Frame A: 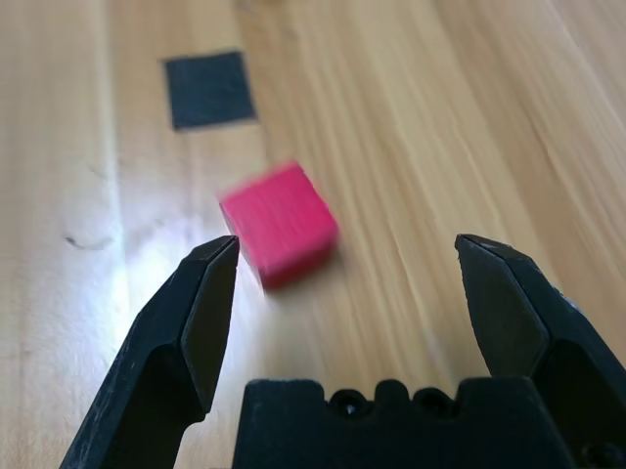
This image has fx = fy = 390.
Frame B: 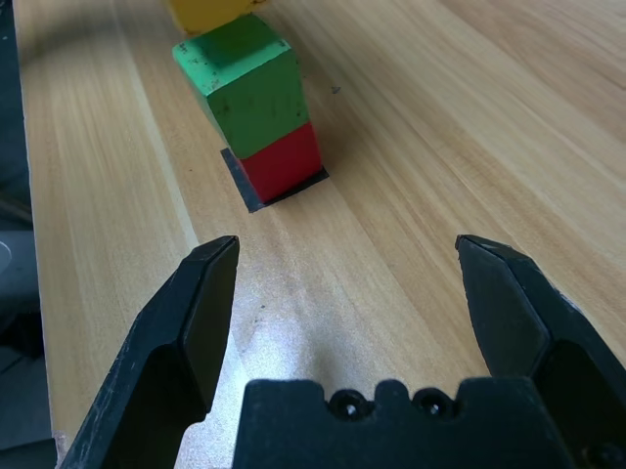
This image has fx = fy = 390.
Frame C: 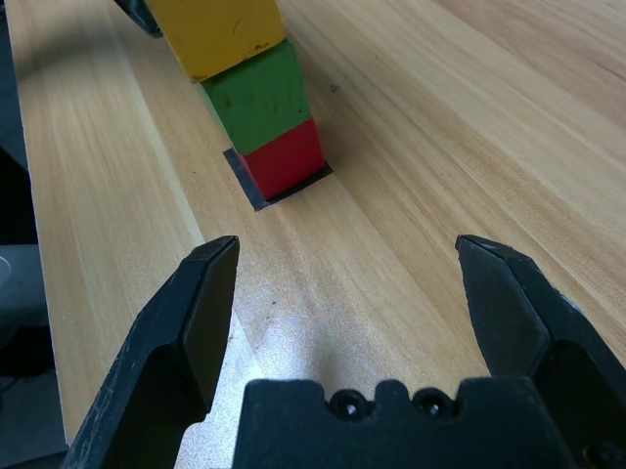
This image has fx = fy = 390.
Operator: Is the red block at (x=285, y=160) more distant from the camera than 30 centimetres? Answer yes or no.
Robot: No.
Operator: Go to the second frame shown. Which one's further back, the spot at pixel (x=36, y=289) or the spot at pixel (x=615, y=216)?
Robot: The spot at pixel (x=36, y=289).
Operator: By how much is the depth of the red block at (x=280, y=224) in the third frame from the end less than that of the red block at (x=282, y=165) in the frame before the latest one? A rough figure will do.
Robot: 4 centimetres.
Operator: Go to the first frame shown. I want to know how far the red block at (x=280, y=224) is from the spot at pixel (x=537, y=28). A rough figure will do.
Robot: 25 centimetres.
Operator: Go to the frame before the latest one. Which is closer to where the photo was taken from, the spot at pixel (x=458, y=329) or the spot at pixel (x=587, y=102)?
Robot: The spot at pixel (x=458, y=329).
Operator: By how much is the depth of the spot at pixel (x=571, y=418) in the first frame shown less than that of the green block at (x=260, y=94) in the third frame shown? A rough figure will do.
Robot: 8 centimetres.
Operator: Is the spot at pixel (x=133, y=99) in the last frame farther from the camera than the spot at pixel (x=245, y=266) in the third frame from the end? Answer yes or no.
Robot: Yes.
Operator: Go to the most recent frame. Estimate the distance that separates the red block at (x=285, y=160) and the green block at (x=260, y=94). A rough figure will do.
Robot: 4 centimetres.
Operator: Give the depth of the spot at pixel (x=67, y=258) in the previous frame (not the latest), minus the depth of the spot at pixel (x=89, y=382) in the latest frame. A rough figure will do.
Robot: 4 centimetres.
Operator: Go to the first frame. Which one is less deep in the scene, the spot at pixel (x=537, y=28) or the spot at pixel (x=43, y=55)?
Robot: The spot at pixel (x=43, y=55).
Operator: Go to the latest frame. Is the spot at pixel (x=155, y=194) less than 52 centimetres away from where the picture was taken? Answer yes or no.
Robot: Yes.
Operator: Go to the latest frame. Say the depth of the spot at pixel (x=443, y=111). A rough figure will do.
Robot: 22 centimetres.
